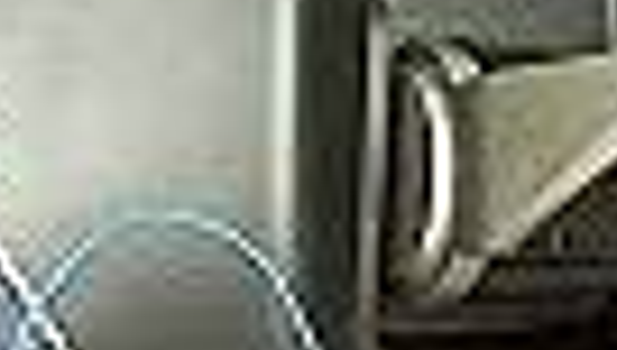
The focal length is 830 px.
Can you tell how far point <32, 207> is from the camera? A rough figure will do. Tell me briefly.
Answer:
376 millimetres from the camera.
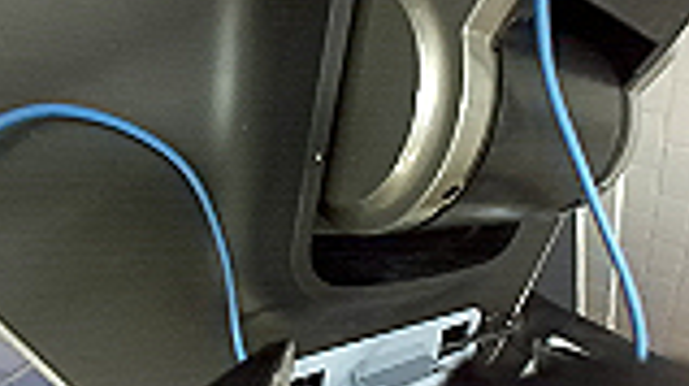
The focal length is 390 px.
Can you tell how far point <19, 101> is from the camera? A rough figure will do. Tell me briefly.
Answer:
137 millimetres from the camera.
